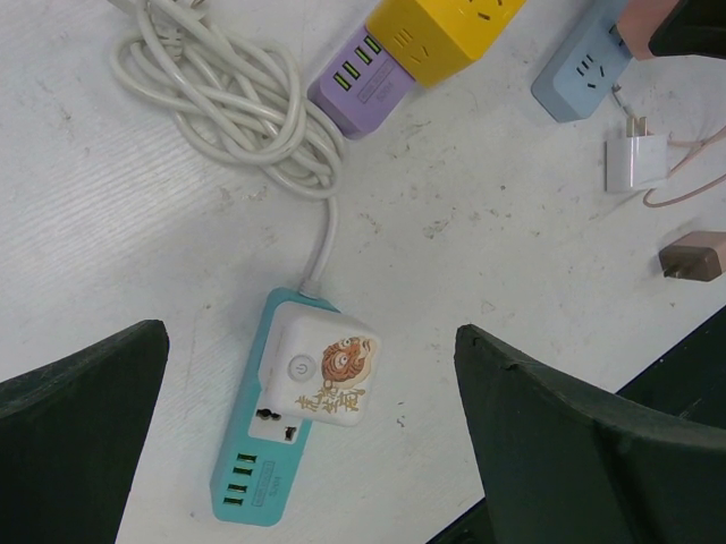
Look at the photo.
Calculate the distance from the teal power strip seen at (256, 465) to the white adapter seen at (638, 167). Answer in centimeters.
36.5 cm
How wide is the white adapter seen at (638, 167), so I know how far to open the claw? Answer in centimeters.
4.4 cm
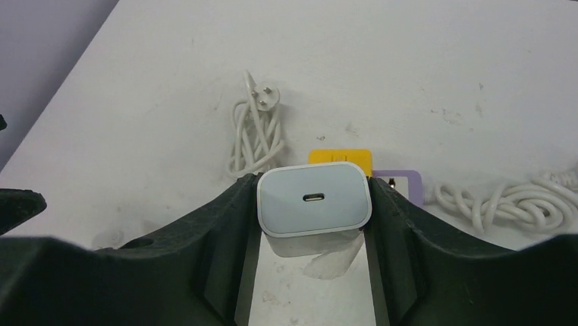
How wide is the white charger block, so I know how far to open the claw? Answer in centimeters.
4.2 cm
